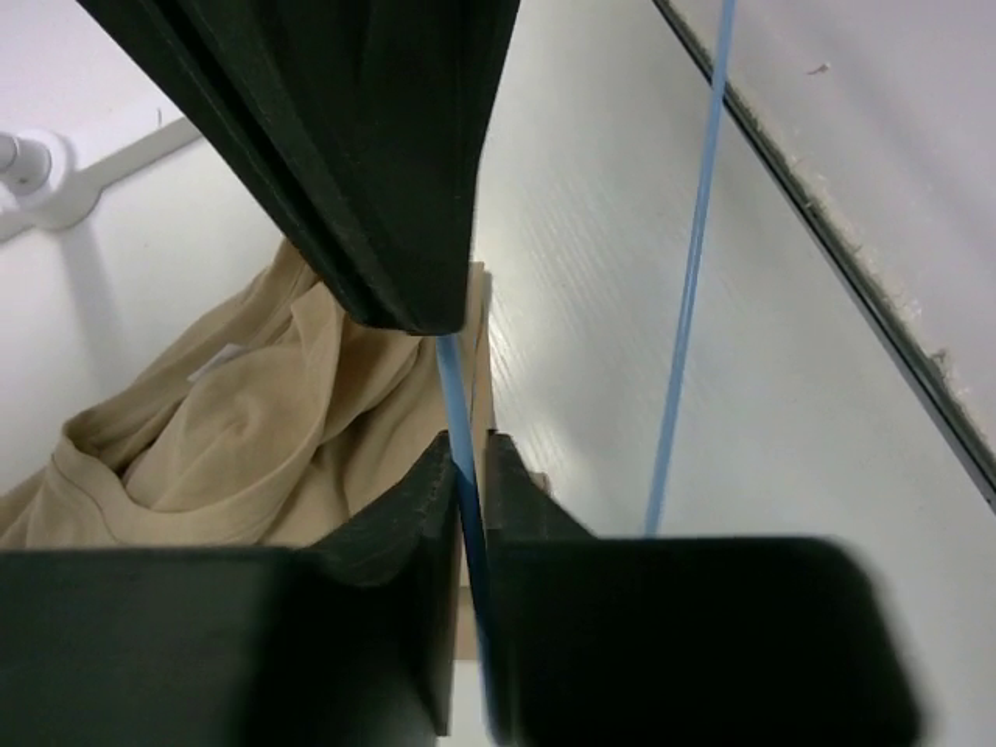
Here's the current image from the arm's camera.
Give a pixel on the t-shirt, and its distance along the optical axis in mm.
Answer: x=234, y=420, 286 mm
